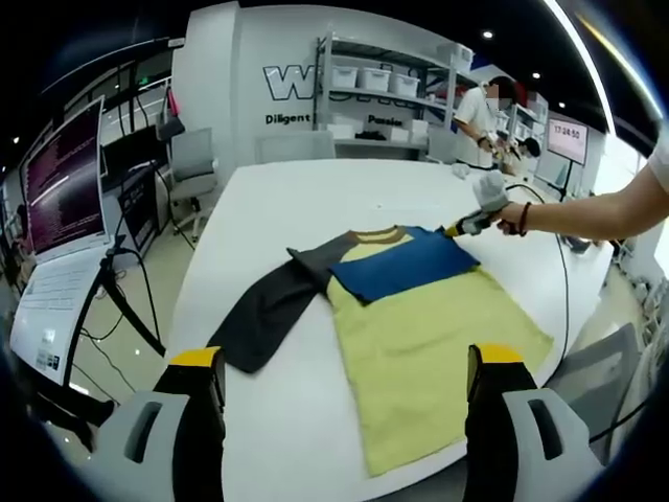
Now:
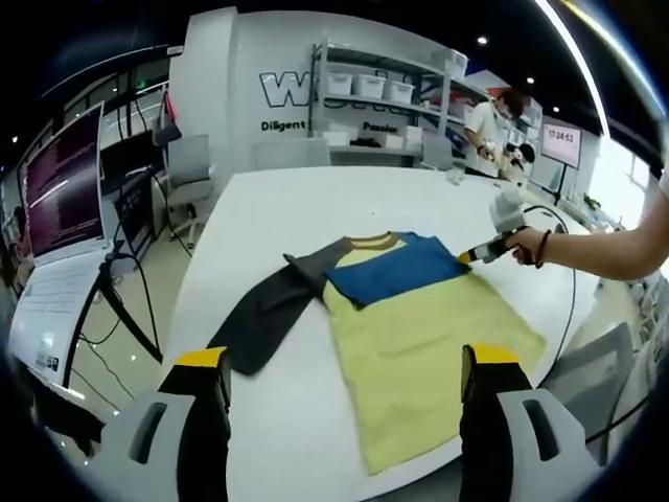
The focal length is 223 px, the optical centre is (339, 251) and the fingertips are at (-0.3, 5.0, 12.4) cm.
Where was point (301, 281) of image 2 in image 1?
[305, 276]
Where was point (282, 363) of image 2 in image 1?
[284, 360]
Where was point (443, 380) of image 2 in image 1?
[448, 379]
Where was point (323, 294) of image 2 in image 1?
[327, 289]
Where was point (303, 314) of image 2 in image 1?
[306, 309]
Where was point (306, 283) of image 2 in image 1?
[310, 278]
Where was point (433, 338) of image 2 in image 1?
[439, 335]
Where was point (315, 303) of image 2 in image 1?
[319, 299]
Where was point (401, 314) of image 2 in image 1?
[407, 310]
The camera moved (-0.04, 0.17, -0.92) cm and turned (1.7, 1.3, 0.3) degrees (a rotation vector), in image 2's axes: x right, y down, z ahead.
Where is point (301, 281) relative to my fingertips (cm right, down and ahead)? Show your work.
Same point in image 1: (305, 276)
Lens distortion: small
With the camera's turn undone = (305, 276) rotated by (-1.7, -1.3, -0.3) degrees = (300, 283)
Disparity in y = 283 - 281 = 2 px, too small to triangulate
Depth by eye ~ 37.1 cm
Right of the camera ~ -6.4 cm
Down from the camera ~ 5.2 cm
From the fingertips = (right, down, depth) - fingertips = (-6.4, 5.2, 37.1) - (-0.3, 5.0, 12.4) = (-6.1, 0.2, 24.7) cm
Is that point where the fingertips would close? no
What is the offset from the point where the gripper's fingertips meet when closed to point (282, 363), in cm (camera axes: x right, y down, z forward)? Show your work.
Same point in image 1: (284, 360)
Lens distortion: too large to triangulate
Depth by eye ~ 25.5 cm
Right of the camera ~ -7.3 cm
Down from the camera ~ 14.5 cm
From the fingertips = (right, down, depth) - fingertips = (-7.3, 14.5, 25.5) - (-0.3, 5.0, 12.4) = (-7.0, 9.5, 13.1) cm
Is that point where the fingertips would close? no
